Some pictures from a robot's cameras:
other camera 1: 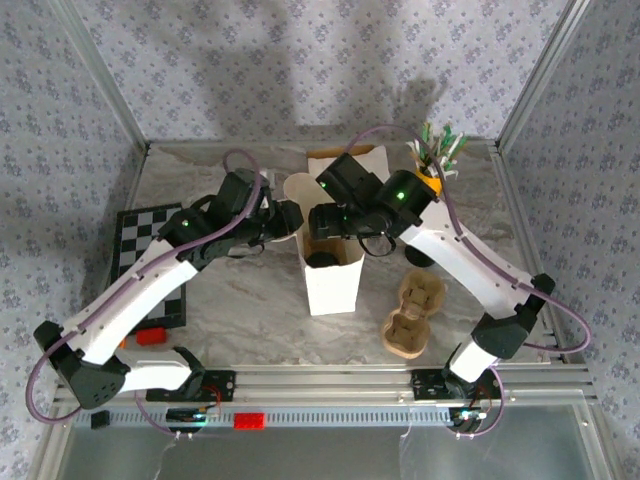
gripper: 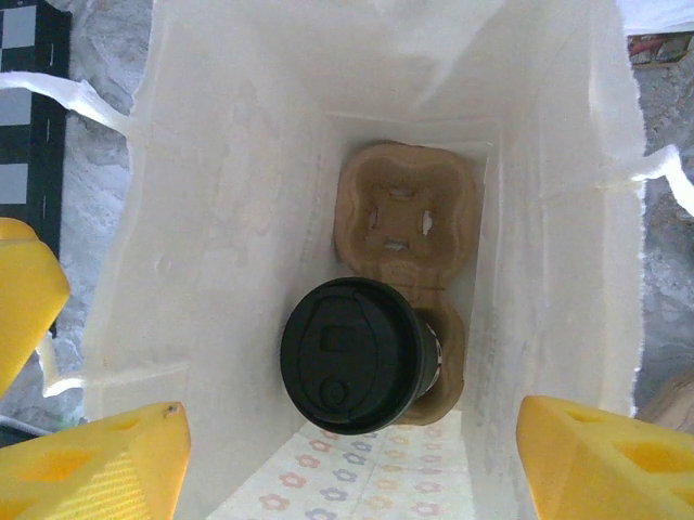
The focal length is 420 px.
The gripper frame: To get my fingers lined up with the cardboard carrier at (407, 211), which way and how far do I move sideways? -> 5.0 centimetres right.
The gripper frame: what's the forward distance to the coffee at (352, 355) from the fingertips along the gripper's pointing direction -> ~11.5 centimetres.
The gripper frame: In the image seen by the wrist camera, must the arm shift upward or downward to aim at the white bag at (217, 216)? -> Up.
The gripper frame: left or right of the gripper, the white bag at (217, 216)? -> Left.
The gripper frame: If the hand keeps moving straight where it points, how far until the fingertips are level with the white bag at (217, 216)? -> ~9.4 centimetres.
